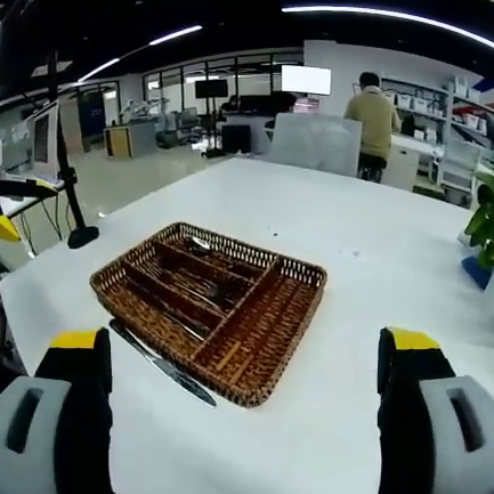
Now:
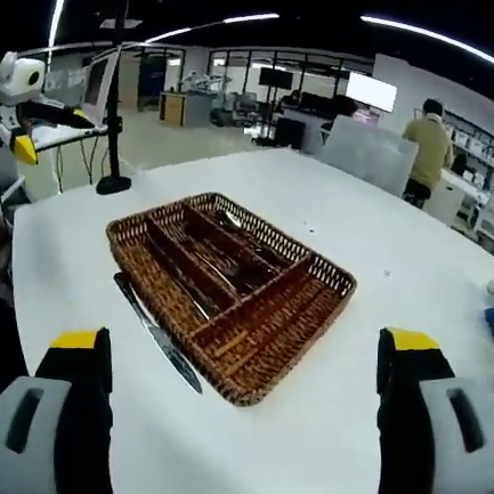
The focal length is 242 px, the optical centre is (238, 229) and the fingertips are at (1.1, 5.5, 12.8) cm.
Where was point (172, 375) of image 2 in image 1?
[185, 395]
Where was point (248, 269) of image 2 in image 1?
[225, 287]
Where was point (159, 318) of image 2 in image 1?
[160, 351]
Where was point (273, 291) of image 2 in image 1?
[253, 300]
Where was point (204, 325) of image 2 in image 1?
[201, 346]
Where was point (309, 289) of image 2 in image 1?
[285, 289]
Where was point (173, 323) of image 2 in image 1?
[174, 352]
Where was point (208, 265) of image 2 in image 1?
[189, 292]
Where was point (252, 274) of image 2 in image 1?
[230, 290]
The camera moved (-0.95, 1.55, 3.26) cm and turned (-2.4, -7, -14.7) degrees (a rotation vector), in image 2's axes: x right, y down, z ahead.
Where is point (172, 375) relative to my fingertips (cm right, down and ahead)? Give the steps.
In image 1: (185, 395)
Lens distortion: too large to triangulate
Estimated depth ≈ 23.3 cm
Right of the camera ≈ -7.6 cm
Down from the camera ≈ 16.7 cm
Offset = (right, down, depth) − fingertips = (-7.6, 16.7, 23.3) − (1.1, 5.5, 12.8) = (-8.7, 11.2, 10.5) cm
Would the fingertips close on that exact spot? no
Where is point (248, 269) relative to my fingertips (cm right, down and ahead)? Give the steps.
In image 1: (225, 287)
Lens distortion: small
Corrected for the turn = (225, 287) rotated by (2.4, 7, 14.7) degrees = (241, 275)
Shift in x = 241 − 248 = -7 px, too small to triangulate
Estimated depth ≈ 38.6 cm
Right of the camera ≈ 1.5 cm
Down from the camera ≈ 6.5 cm
Offset = (right, down, depth) − fingertips = (1.5, 6.5, 38.6) − (1.1, 5.5, 12.8) = (0.4, 1.0, 25.8) cm
Would the fingertips close on that exact spot? no
